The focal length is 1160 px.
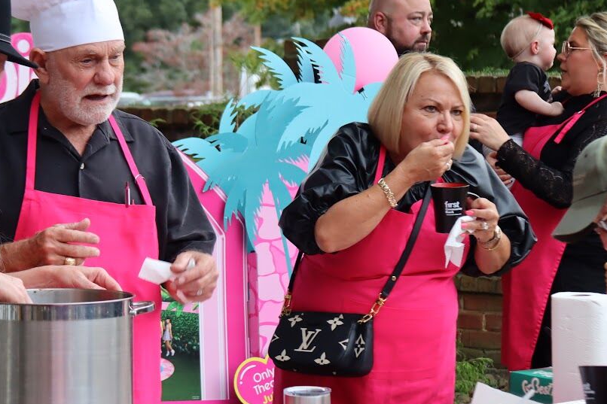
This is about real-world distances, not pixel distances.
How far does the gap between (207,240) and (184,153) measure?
5.06 feet

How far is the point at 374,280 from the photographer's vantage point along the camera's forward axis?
10.8ft

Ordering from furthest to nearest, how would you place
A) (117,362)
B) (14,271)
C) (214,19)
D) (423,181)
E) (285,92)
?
1. (214,19)
2. (285,92)
3. (423,181)
4. (14,271)
5. (117,362)

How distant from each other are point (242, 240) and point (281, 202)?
0.23 meters

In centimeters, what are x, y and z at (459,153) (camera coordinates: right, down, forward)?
(46, -14, 343)

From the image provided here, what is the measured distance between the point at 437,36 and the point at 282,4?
121 inches

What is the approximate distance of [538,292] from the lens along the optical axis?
444 centimetres

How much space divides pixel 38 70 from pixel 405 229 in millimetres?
1110

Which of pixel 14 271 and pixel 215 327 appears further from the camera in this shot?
pixel 215 327

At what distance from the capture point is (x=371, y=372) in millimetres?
3274

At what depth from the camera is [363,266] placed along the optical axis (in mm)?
3271

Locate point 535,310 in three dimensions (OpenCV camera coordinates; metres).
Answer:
(0.88, 0.41, 4.46)

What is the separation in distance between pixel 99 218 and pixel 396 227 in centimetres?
83

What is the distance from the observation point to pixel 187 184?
3.32 metres

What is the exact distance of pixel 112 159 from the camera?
3.18 metres

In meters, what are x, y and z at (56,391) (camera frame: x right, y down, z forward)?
(-0.44, 0.34, 2.04)

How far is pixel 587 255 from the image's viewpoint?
4.33m

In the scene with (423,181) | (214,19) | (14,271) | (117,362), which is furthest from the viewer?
(214,19)

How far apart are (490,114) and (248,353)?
7.95 feet

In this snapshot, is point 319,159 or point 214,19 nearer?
point 319,159

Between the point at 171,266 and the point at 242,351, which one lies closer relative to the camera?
the point at 171,266

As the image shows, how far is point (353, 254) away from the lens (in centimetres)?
328

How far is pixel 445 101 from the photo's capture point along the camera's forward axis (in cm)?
331
